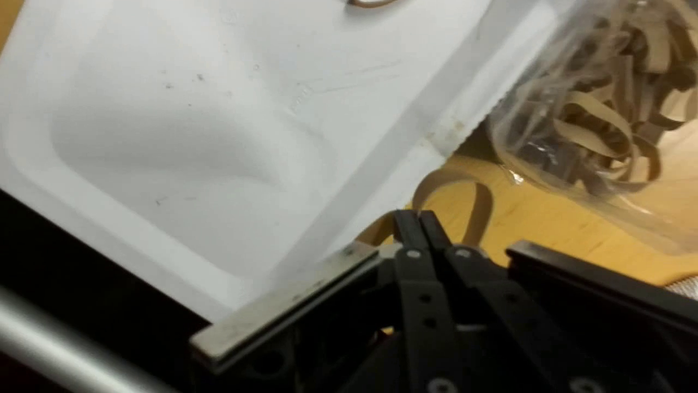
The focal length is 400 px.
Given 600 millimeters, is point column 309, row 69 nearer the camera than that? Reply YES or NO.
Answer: YES
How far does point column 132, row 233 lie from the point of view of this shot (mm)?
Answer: That's 286 millimeters.
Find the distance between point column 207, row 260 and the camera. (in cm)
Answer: Approximately 29.7 centimeters.
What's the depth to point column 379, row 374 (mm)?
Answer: About 83 millimeters from the camera.
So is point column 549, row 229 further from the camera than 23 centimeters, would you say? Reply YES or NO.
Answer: YES
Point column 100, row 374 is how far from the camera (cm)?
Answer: Its depth is about 30.3 centimeters.
